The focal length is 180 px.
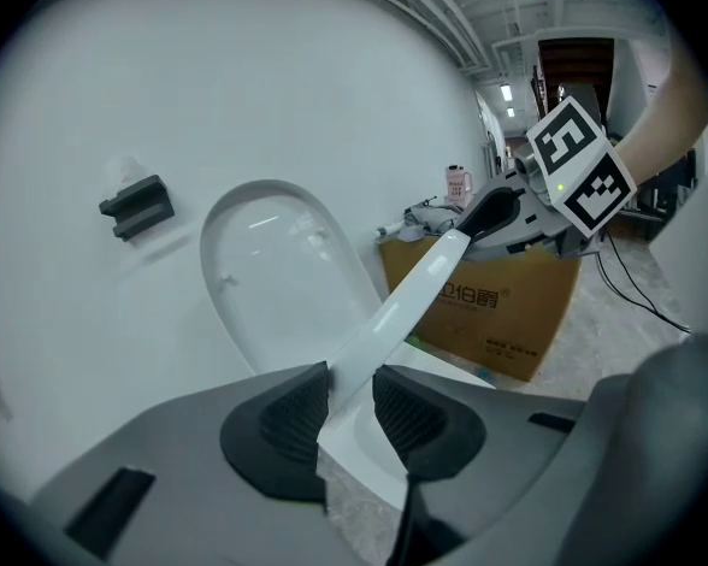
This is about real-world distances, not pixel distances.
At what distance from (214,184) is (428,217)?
0.749m

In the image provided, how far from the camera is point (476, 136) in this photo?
6.253ft

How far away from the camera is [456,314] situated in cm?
74.6

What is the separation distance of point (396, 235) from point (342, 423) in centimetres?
72.7

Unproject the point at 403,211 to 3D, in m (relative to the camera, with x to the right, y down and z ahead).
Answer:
(0.290, -0.414, 0.987)

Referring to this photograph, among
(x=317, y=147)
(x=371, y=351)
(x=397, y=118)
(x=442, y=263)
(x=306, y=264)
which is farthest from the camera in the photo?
(x=397, y=118)

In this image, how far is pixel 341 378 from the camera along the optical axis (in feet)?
0.323

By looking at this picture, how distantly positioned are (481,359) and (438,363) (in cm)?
51.1

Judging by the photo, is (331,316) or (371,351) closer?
(371,351)

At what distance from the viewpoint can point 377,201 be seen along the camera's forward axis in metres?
0.841

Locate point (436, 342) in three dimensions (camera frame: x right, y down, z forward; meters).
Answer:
(0.459, 0.333, 0.939)

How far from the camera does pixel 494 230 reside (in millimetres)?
161

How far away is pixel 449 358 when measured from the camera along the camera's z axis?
34.63 inches

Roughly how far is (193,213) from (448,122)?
2.115 meters

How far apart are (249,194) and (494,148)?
379.6cm

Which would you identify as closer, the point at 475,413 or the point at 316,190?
the point at 475,413

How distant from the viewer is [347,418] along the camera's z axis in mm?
393

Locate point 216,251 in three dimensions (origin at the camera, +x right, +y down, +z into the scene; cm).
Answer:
(-28.3, -6.5, 31.5)

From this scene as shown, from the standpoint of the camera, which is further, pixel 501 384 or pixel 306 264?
pixel 501 384

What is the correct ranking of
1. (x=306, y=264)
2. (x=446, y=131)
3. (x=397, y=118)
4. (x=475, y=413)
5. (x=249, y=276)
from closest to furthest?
(x=475, y=413), (x=249, y=276), (x=306, y=264), (x=397, y=118), (x=446, y=131)

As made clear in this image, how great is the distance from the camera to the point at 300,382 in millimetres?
71

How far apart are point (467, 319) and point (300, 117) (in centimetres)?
106.1

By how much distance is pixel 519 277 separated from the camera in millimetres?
477
